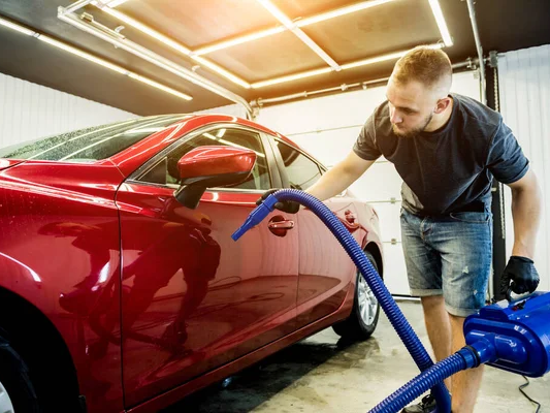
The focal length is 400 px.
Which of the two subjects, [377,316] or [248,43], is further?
[248,43]

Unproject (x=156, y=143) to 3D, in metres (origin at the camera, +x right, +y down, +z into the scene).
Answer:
(-0.45, -0.24, 1.54)

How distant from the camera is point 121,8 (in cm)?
442

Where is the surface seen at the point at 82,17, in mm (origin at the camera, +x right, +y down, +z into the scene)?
(-2155, -2113, 4469)

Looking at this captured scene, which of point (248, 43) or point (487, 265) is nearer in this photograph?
point (487, 265)

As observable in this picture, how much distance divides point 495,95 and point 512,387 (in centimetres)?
435

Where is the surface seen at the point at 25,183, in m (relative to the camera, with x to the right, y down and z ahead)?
(-0.70, -0.07, 1.13)

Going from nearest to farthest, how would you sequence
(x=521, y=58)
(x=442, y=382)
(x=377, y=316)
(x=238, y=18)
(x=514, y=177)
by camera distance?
(x=442, y=382), (x=514, y=177), (x=377, y=316), (x=238, y=18), (x=521, y=58)

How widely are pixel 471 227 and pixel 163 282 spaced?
124 centimetres

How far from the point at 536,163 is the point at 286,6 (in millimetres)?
3699

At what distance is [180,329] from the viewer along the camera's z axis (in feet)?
4.49

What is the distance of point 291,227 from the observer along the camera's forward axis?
6.61 ft

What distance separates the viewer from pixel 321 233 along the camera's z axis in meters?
2.30

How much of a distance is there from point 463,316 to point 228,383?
1.36m

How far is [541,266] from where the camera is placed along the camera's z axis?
16.7 ft

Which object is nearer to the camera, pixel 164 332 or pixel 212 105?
pixel 164 332

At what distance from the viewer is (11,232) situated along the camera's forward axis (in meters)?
1.01

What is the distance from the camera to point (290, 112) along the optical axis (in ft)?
23.4

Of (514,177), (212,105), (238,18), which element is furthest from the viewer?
(212,105)

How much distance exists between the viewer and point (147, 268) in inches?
50.3

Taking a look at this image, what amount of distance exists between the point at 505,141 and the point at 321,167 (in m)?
1.57

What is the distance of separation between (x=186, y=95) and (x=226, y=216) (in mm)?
6230

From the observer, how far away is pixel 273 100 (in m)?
7.26
